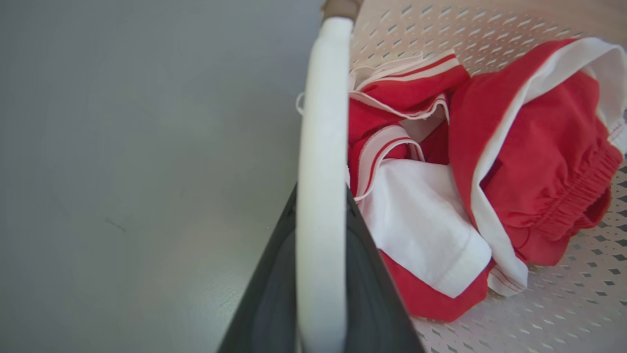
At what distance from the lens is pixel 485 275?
0.503ft

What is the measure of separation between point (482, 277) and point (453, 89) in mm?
130

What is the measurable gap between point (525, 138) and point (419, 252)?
0.09 meters

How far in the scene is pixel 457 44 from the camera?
0.556ft

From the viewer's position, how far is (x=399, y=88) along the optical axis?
166 mm

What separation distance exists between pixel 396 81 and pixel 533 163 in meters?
0.10

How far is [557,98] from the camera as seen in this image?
0.12m

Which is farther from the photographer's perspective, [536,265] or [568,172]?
[536,265]

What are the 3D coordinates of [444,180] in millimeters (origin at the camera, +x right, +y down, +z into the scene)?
(84, 8, 151)

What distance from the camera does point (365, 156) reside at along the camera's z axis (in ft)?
0.49

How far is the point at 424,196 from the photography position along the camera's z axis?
146 mm

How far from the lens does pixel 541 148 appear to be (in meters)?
0.13

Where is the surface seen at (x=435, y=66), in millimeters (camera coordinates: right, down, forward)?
(87, -72, 168)

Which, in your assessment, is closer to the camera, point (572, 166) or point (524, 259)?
point (572, 166)

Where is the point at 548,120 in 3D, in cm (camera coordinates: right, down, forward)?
(12.8, -2.6, 12.4)

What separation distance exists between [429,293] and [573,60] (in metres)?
0.15

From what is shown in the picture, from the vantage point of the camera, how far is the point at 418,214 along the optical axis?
0.480 feet

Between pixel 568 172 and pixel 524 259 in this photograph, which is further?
pixel 524 259

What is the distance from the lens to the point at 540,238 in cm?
17.7

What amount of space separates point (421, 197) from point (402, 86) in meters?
0.08

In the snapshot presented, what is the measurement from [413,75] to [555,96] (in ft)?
0.26
